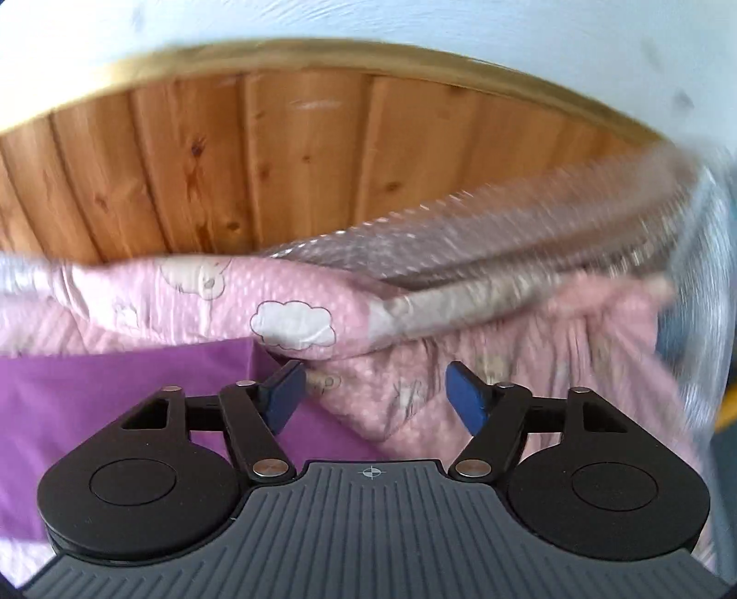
pixel [78, 282] / pixel [399, 119] distance (centimeters)	35.1
pixel [505, 317] to pixel [612, 246] dist (centimeters)	16.1
d_depth(pixel [349, 126], pixel [144, 419]) (centimeters)	16.9
pixel [78, 282] depth (from camera) (centimeters)	26.3
pixel [612, 246] compared to pixel [465, 102], nearer	pixel [465, 102]
farther item, pixel [505, 317] vs pixel [399, 119]	pixel [505, 317]
point-to-point distance pixel [144, 419]–pixel [349, 126] (centimeters)	23.4
